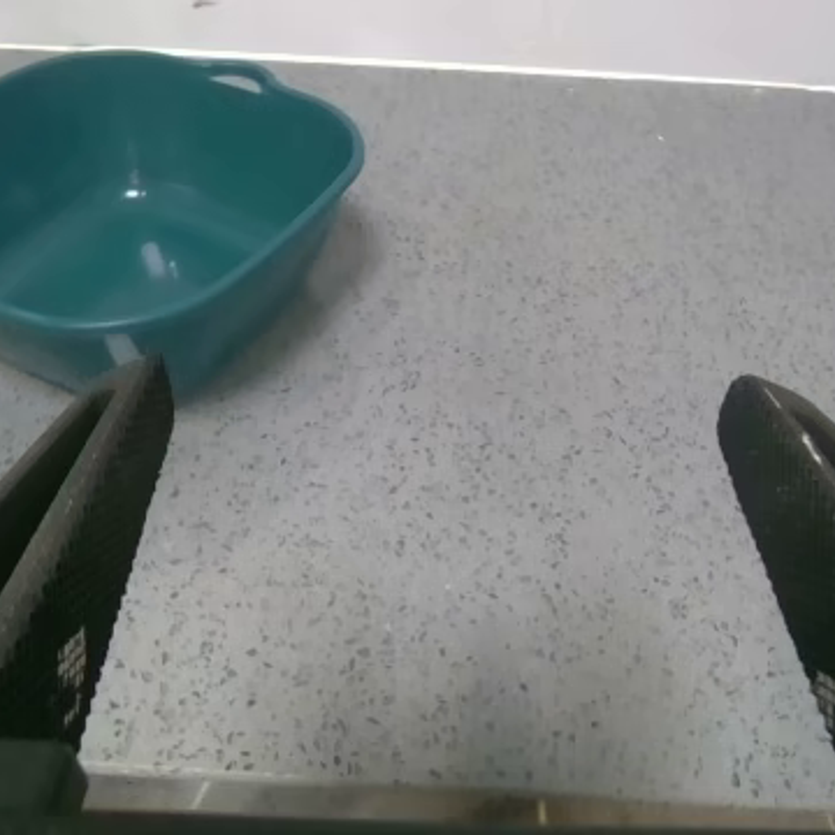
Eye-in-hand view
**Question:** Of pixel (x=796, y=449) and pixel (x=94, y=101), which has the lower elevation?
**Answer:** Pixel (x=94, y=101).

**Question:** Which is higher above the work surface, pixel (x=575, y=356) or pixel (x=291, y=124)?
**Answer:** Pixel (x=291, y=124).

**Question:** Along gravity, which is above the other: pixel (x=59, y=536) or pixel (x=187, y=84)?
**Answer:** Pixel (x=59, y=536).

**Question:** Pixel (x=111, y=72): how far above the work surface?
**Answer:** 3.2 inches.

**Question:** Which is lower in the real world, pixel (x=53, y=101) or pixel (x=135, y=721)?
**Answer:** Pixel (x=135, y=721).

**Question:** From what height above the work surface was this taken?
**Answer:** 10.1 inches.

